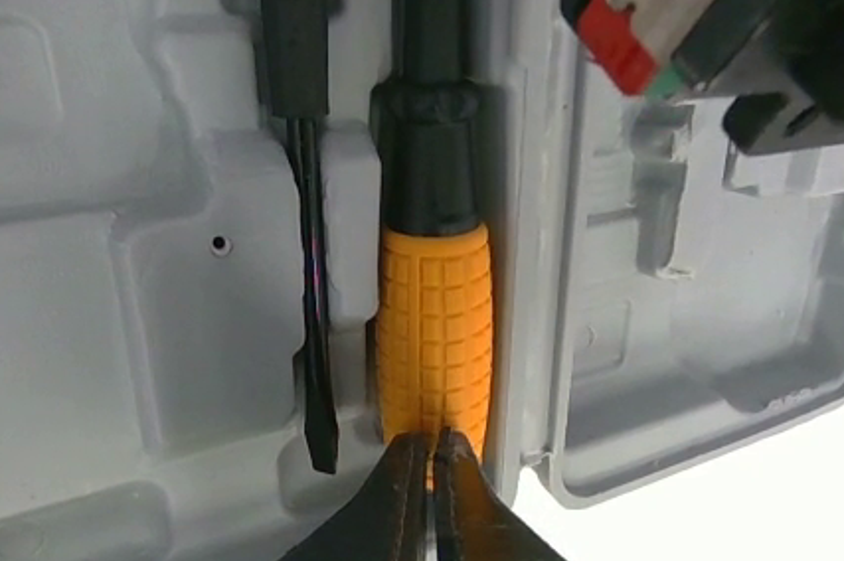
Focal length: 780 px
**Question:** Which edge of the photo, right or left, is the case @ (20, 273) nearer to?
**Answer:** Left.

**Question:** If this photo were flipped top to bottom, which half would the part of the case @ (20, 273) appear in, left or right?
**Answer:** Left.

